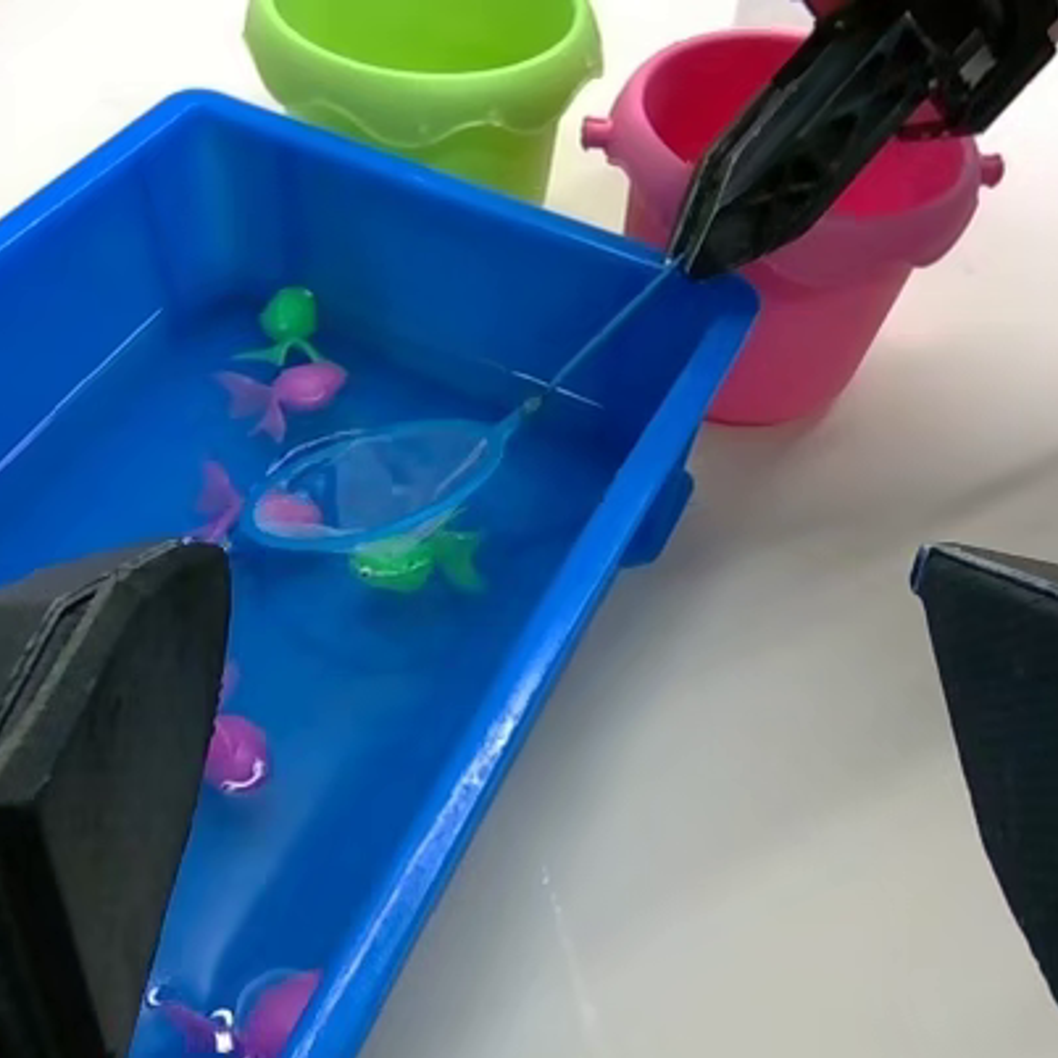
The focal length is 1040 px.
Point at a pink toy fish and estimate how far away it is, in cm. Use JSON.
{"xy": [303, 388], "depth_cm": 33.7}
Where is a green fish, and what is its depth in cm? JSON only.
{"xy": [293, 314], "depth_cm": 34.4}
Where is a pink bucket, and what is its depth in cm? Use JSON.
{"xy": [830, 288], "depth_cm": 29.7}
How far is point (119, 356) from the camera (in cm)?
31.8
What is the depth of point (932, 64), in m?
0.247
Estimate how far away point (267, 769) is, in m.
0.260
